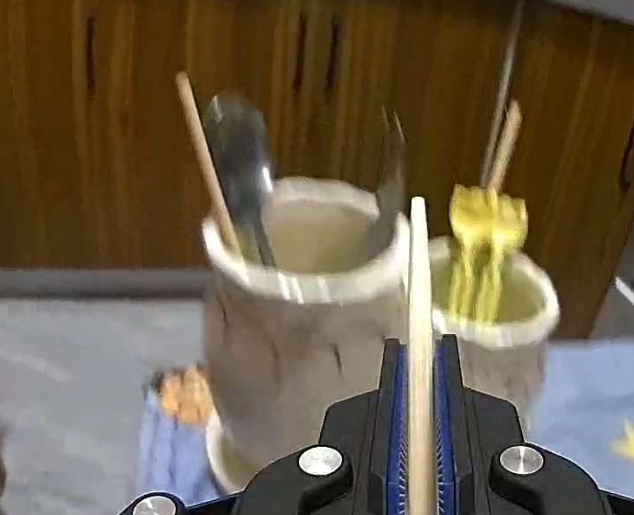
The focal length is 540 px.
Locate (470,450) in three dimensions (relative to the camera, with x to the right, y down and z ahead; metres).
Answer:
(0.024, 0.032, 0.083)

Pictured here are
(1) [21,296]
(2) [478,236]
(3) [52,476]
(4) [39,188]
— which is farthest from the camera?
(1) [21,296]

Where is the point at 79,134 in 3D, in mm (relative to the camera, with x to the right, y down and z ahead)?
(-480, -231, 976)

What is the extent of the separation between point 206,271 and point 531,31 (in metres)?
0.852

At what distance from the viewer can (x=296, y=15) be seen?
92.3 cm

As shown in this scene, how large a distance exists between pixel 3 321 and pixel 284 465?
1262mm

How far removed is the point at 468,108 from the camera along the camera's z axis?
3.506ft

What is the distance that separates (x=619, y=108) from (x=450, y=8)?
0.417 metres

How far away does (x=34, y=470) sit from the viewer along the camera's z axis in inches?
31.29

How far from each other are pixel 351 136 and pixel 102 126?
0.504 metres

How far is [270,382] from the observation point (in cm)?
20.1

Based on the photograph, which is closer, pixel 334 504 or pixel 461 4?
pixel 334 504

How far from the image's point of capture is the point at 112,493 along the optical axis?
787 millimetres

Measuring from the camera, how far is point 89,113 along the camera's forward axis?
95.9 centimetres

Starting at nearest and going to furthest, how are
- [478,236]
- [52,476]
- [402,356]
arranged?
1. [402,356]
2. [478,236]
3. [52,476]

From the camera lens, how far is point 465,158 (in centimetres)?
113.0

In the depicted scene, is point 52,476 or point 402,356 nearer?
point 402,356

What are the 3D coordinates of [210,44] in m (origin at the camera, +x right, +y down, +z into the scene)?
(-0.209, -0.384, 0.928)

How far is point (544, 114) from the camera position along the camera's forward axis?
906 mm

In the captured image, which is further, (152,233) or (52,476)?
(152,233)

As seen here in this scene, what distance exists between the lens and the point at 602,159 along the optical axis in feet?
2.450

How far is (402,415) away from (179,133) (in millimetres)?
996

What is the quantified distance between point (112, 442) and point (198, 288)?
439mm
